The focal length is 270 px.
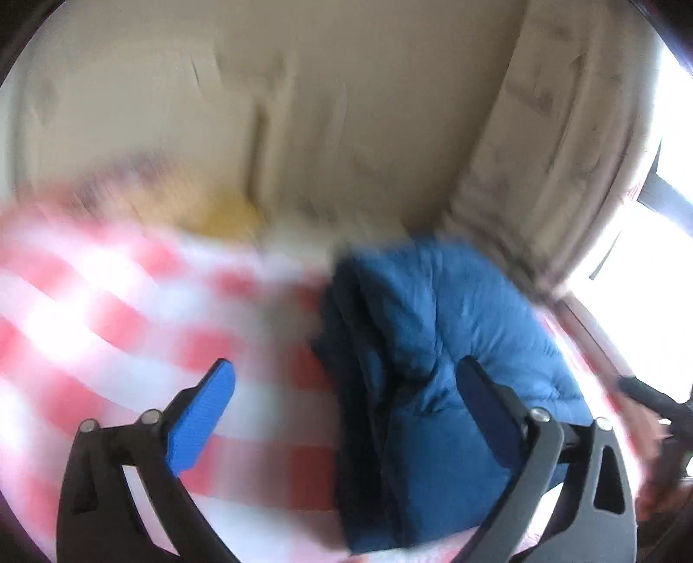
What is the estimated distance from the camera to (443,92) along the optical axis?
771mm

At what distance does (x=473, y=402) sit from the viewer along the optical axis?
85 millimetres

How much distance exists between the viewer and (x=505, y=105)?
23.52 inches

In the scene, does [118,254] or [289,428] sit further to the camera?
[118,254]

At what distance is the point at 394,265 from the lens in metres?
0.22

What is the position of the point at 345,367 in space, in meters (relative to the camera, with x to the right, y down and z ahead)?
(0.000, 0.064, 0.206)

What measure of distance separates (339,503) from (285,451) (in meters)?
0.06

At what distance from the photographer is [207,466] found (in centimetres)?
13.8

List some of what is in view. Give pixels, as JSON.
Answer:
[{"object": "bright window", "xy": [650, 260]}]

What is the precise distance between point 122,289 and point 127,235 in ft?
0.30

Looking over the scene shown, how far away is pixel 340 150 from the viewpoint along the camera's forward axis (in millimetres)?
881

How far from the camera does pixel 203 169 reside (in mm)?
797

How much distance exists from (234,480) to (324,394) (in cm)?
11.0

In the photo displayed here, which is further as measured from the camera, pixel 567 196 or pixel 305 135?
pixel 305 135

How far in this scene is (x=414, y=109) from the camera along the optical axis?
2.675 ft

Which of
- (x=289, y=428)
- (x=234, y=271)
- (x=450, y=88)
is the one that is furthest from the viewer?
(x=450, y=88)

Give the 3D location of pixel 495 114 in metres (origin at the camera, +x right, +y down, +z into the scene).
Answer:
(0.485, -0.557, 0.634)

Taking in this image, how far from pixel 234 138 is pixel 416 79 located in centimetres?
68.7
